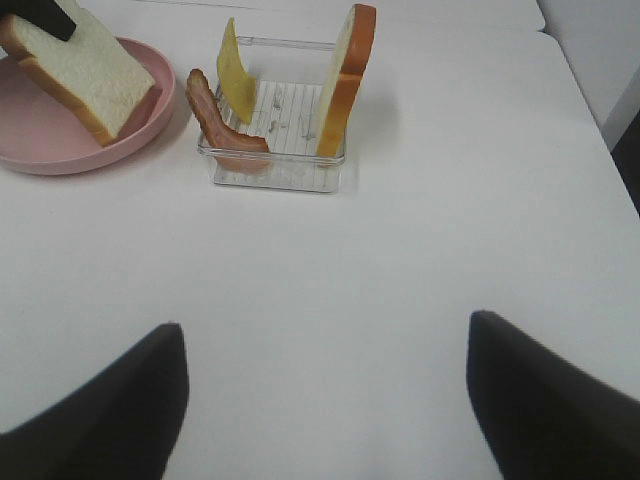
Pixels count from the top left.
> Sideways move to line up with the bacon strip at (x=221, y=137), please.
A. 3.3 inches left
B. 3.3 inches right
A
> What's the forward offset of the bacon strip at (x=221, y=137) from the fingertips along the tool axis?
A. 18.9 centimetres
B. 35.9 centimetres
B
